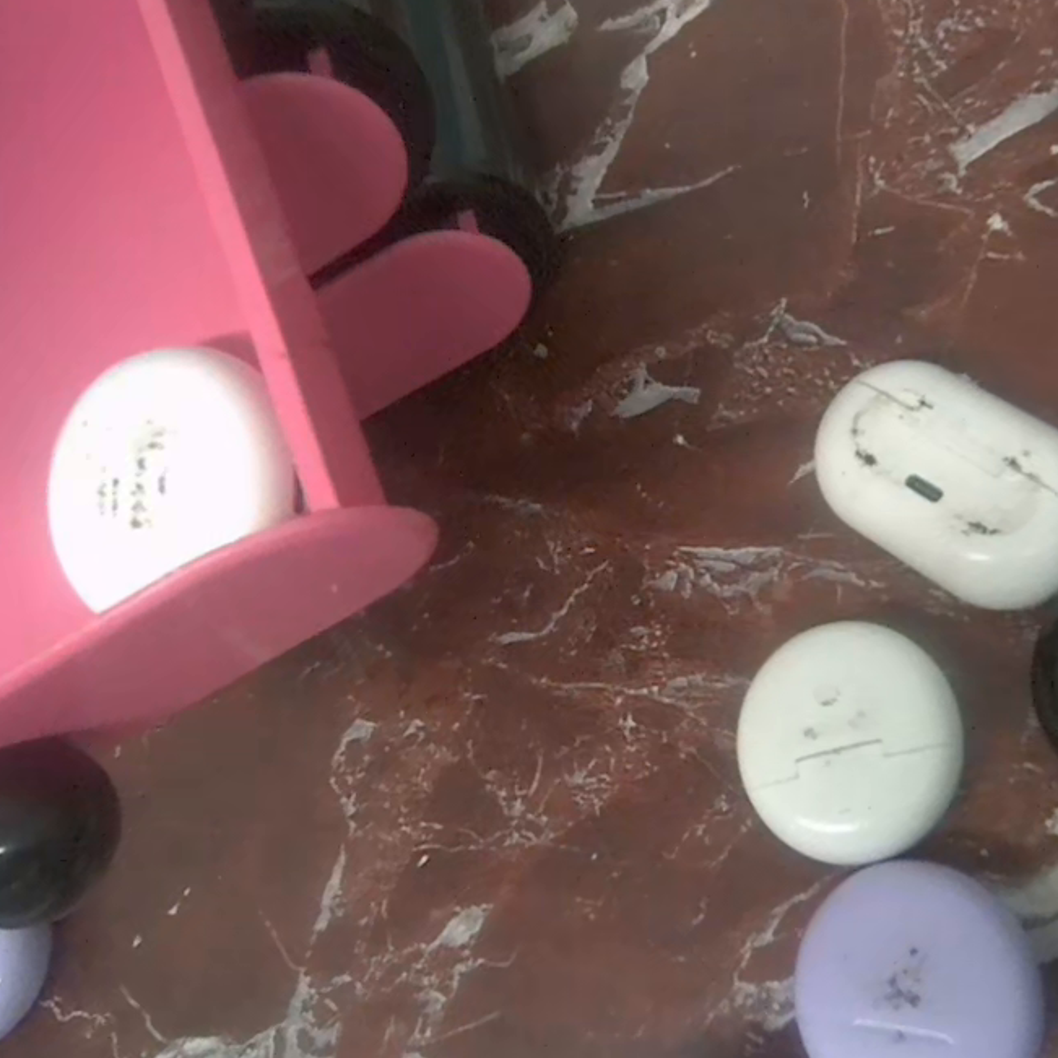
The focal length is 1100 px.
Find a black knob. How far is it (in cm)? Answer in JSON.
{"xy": [26, 810], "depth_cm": 18.3}
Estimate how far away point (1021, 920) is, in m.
0.232
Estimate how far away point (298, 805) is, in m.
0.318
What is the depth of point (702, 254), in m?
0.312
